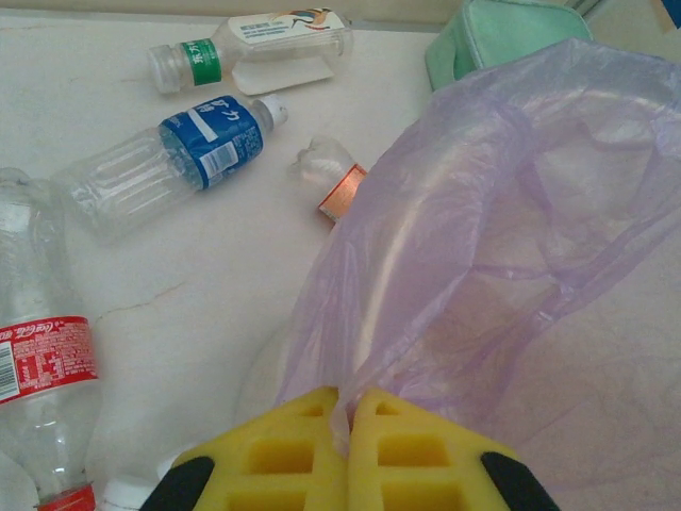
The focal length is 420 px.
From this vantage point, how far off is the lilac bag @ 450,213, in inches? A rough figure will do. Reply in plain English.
The estimated depth of the lilac bag @ 450,213 from the camera is 4 in.
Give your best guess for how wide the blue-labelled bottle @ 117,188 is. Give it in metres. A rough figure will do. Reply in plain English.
The blue-labelled bottle @ 117,188 is approximately 0.07 m in width.
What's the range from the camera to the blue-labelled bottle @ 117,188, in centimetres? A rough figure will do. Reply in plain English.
In camera coordinates, the blue-labelled bottle @ 117,188 has a depth of 35 cm.
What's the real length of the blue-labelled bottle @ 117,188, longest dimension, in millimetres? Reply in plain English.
The real-world length of the blue-labelled bottle @ 117,188 comes to approximately 203 mm.
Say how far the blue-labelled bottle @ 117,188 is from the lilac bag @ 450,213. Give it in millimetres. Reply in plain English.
A straight line from the blue-labelled bottle @ 117,188 to the lilac bag @ 450,213 would be 325 mm long.
